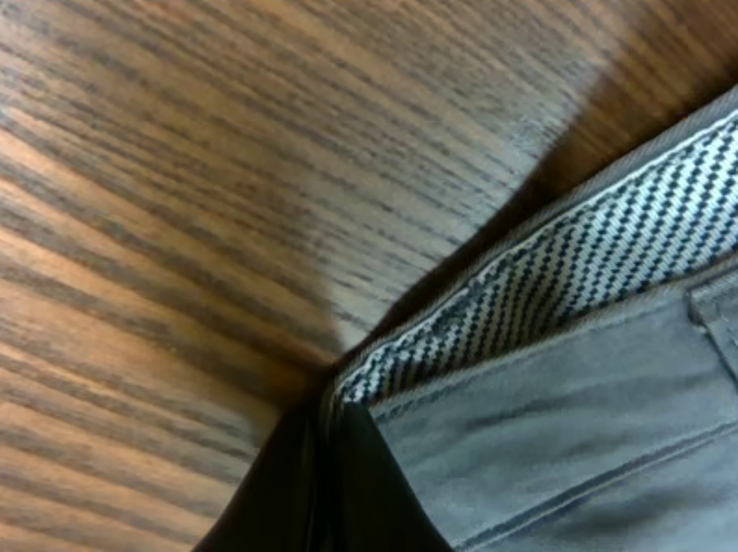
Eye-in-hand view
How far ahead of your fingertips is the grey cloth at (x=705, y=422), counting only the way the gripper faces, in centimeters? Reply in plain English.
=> The approach depth from the fingertips to the grey cloth at (x=705, y=422) is about 1.8 cm.
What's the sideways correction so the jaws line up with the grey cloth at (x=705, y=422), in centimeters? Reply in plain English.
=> The lateral move that lines the hand up with the grey cloth at (x=705, y=422) is 7.4 cm to the right.
